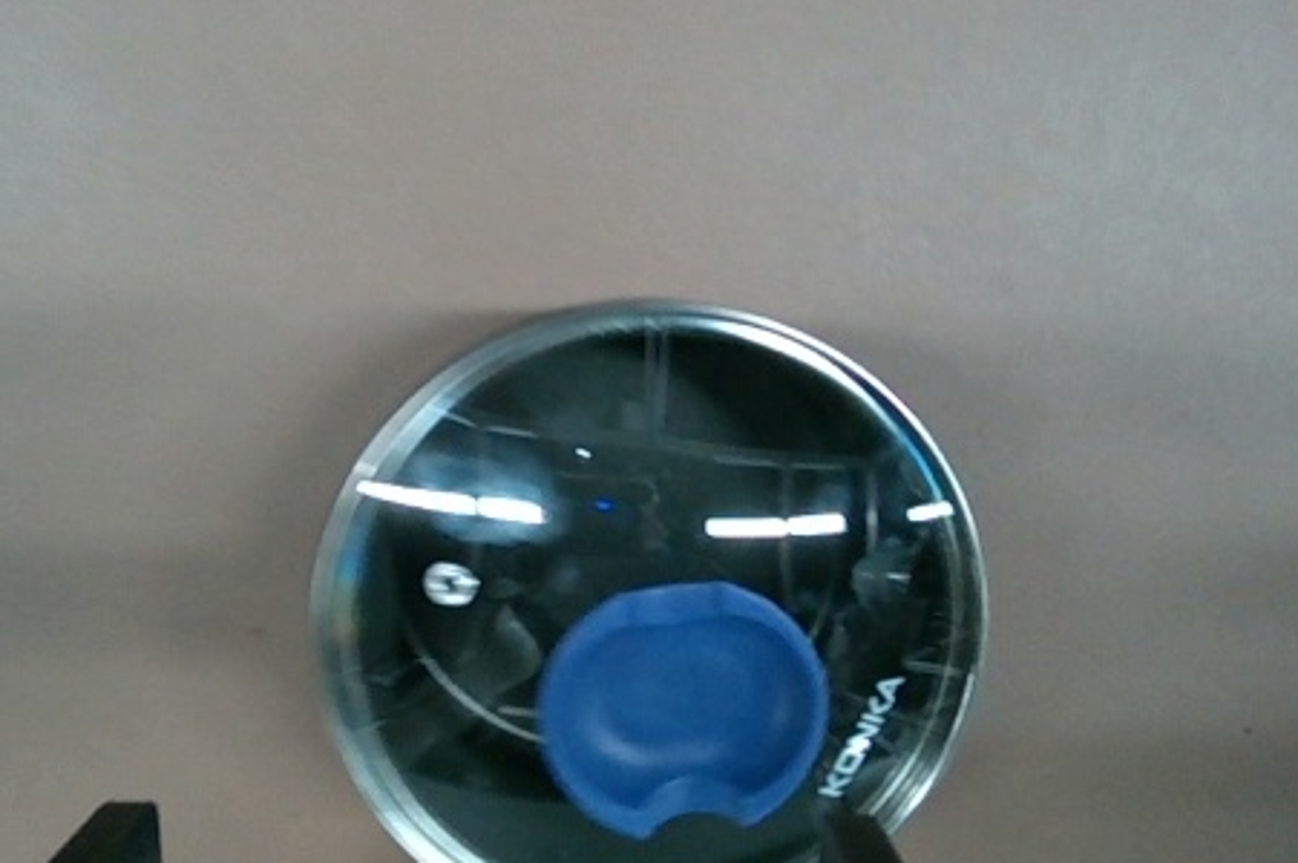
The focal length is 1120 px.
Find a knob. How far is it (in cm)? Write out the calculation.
Pixel: (689, 711)
Edges: (538, 727), (827, 689)
Apparent size = √((827 − 538)² + (727 − 689)²) = 291 px
Physical size ≈ 6.2 cm
Depth = focal length × physical size ÷ apparent size = 1120 × 6.2 ÷ 291 = 23.9 cm
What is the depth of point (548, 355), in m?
0.28
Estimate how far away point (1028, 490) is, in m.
0.37
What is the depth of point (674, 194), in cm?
34.8
